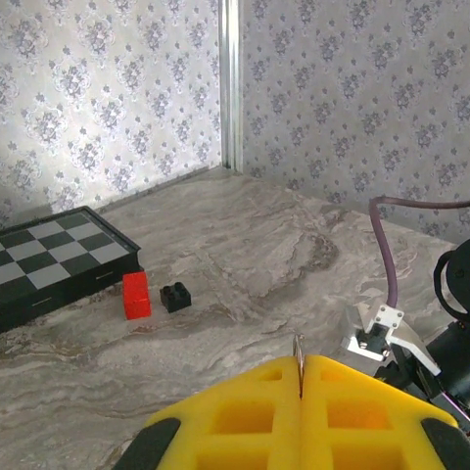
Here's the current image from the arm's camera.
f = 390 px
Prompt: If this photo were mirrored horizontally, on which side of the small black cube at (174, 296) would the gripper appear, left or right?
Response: left

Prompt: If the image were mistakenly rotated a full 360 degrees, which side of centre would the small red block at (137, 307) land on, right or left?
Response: left

